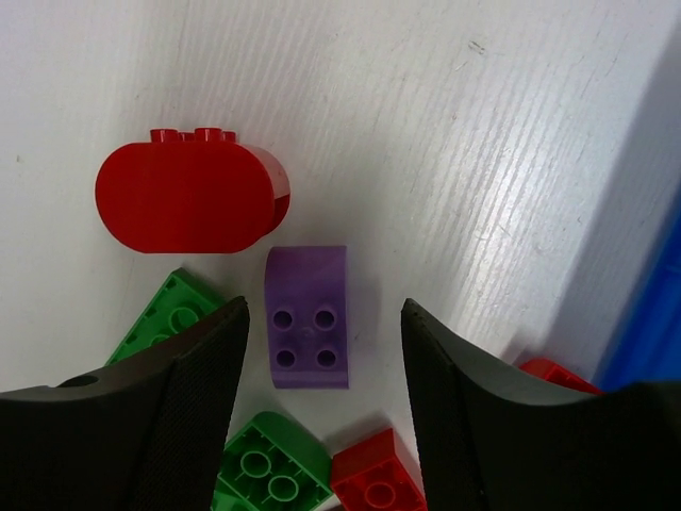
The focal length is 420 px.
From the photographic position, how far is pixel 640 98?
0.507 feet

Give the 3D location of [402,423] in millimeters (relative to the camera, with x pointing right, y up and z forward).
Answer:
(28, -74, 190)

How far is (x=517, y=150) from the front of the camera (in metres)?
0.161

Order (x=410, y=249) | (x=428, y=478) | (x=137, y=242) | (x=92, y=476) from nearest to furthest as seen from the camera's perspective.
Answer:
1. (x=92, y=476)
2. (x=428, y=478)
3. (x=137, y=242)
4. (x=410, y=249)

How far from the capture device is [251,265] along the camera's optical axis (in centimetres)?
17.8

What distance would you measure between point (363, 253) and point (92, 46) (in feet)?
0.444

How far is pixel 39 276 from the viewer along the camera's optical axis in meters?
0.185

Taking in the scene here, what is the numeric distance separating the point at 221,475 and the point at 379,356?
3.31 inches

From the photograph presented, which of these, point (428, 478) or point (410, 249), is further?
point (410, 249)

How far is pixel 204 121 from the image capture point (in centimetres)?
16.6

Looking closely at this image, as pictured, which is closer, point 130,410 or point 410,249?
point 130,410

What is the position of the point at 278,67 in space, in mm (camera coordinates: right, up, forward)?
(-24, 75, 160)

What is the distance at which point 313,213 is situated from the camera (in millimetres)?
172

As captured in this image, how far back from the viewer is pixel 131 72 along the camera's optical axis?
0.537ft

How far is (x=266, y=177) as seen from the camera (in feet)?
0.456

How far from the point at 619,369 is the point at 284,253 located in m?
0.147

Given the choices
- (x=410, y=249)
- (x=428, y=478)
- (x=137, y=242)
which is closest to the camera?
(x=428, y=478)

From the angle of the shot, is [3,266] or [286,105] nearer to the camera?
[286,105]

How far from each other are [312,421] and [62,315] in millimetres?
124

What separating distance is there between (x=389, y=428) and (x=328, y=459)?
3.2 centimetres

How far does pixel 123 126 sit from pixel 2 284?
0.310ft

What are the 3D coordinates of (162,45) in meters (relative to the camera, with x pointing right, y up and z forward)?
(-0.070, 0.084, 0.161)

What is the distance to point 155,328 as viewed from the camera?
179 mm
